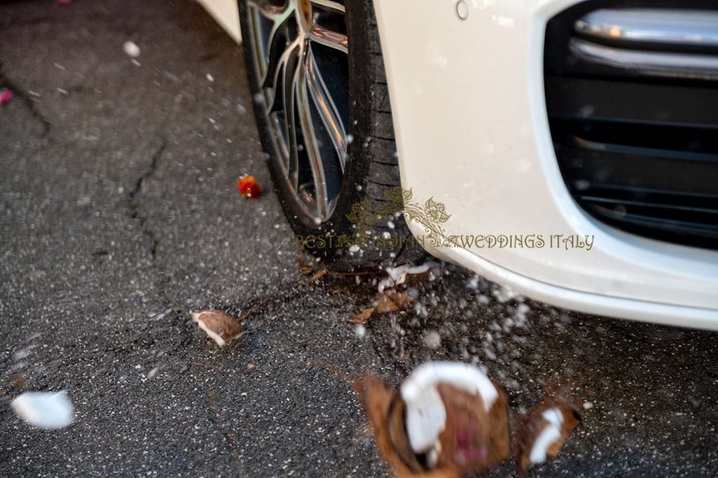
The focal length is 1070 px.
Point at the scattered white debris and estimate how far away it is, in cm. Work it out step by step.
Location: (45, 409)
Edges: (10, 404), (73, 413)
Apparent span = √((73 - 10)² + (413 - 404)²) = 64 px
True span ≈ 6.6 cm
Depth = focal length × true span / apparent span = 1070 × 6.6 / 64 = 110.3 cm
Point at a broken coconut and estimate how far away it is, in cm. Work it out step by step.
Location: (546, 432)
Edges: (518, 467), (569, 403)
Apparent span = √((569 - 518)² + (467 - 403)²) = 82 px
True span ≈ 7.7 cm
Depth = focal length × true span / apparent span = 1070 × 7.7 / 82 = 100.5 cm
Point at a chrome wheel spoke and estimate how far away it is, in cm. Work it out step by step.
Location: (310, 142)
Edges: (305, 52), (324, 217)
Apparent span = √((324 - 305)² + (217 - 52)²) = 166 px
True span ≈ 18.6 cm
Depth = focal length × true span / apparent span = 1070 × 18.6 / 166 = 119.9 cm
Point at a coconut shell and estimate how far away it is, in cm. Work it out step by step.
Location: (472, 431)
Edges: (467, 392), (477, 472)
Apparent span = √((477 - 467)² + (472 - 392)²) = 81 px
True span ≈ 7.5 cm
Depth = focal length × true span / apparent span = 1070 × 7.5 / 81 = 99.1 cm
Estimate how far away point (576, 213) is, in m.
0.908
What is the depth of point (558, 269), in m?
0.926
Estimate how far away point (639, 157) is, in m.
0.892
